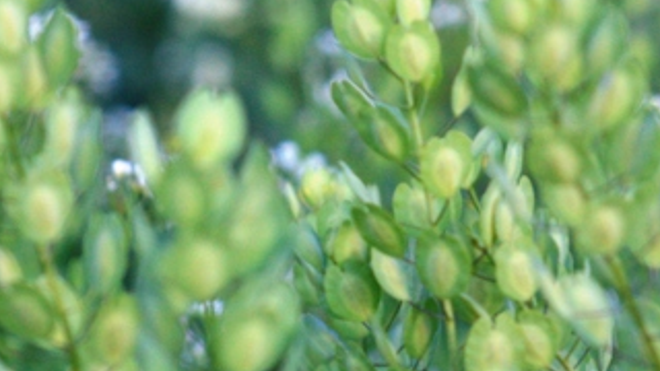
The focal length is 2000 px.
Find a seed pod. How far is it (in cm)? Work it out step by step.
Position in the image: (211, 128)
Edges: (209, 167), (211, 91)
Apparent size = √((211 − 209)² + (167 − 91)²) = 76 px
Physical size ≈ 1.1 cm
Depth = focal length × physical size ÷ apparent size = 2000 × 1.1 ÷ 76 = 28.9 cm
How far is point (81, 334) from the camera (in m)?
0.284
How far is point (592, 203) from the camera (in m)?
0.292
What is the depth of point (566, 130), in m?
0.291
